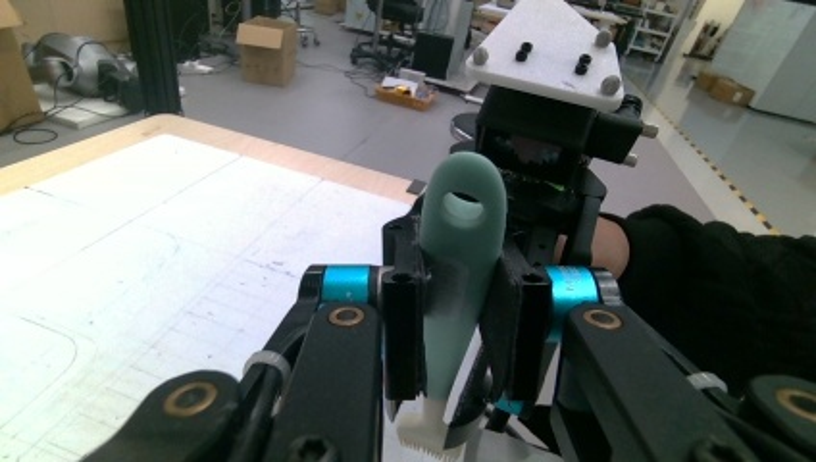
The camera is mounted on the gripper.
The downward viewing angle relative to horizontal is 32°.
